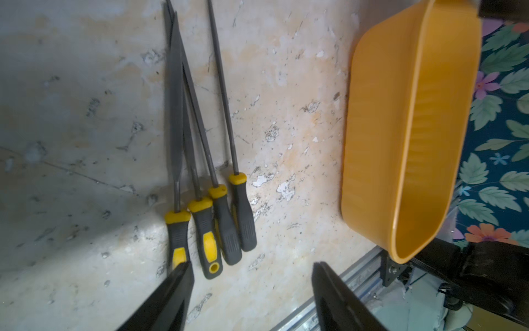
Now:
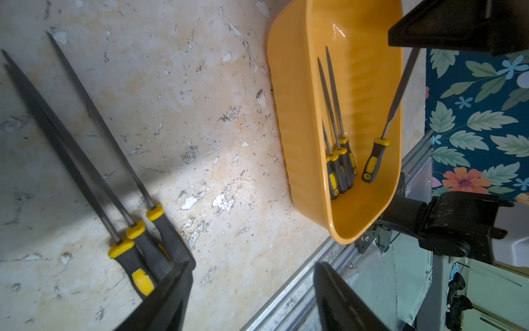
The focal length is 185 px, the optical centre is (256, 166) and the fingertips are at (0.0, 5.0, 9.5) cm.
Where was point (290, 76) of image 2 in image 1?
[379, 83]
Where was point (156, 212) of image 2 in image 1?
[239, 178]
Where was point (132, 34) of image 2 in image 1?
[257, 9]
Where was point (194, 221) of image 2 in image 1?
[259, 201]
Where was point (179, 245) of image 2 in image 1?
[249, 218]
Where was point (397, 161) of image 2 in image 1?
[448, 195]
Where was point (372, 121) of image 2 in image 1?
[421, 150]
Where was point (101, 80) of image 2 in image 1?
[226, 41]
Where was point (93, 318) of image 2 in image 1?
[155, 272]
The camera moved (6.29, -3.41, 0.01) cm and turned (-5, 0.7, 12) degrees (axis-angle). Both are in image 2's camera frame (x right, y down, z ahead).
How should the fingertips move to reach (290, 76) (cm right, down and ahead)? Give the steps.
Match in image 1: (379, 83)
Lens distortion: small
Without the rotation = (379, 83) rotated by (5, -0.7, -12) degrees = (359, 38)
Shift in x = 359 - 290 = 69 px
Pixels from centre = 359 - 256 = 103 px
Depth = (focal length * move right - pixels from centre * move ahead) / shift = (185 * 6.29 - 103 * 0.01) / 69 = (1163.65 - 1.03) / 69 = 1162.62 / 69 = 16.8 cm
Right of the camera: about 3.0 cm
Down from the camera: about -7.6 cm
From the fingertips = (right, down, depth) - fingertips = (3.0, -7.6, 16.8) - (0.0, 5.0, 9.5) = (3.0, -12.6, 7.3) cm
Between the fingers? no
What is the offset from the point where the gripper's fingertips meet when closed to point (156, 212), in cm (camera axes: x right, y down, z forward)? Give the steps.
Match in image 1: (239, 178)
Lens distortion: small
Without the rotation = (239, 178) rotated by (5, -0.7, -12) degrees = (238, 165)
Shift in x = 238 - 156 = 82 px
Pixels from centre = 238 - 256 = -18 px
Depth = (focal length * move right - pixels from centre * move ahead) / shift = (185 * 6.29 - (-18) * 0.01) / 82 = (1163.65 - (-0.18)) / 82 = 1163.83 / 82 = 14.2 cm
Right of the camera: about -7.7 cm
Down from the camera: about 3.3 cm
From the fingertips = (right, down, depth) - fingertips = (-7.7, 3.3, 14.2) - (0.0, 5.0, 9.5) = (-7.7, -1.7, 4.7) cm
Between the fingers? no
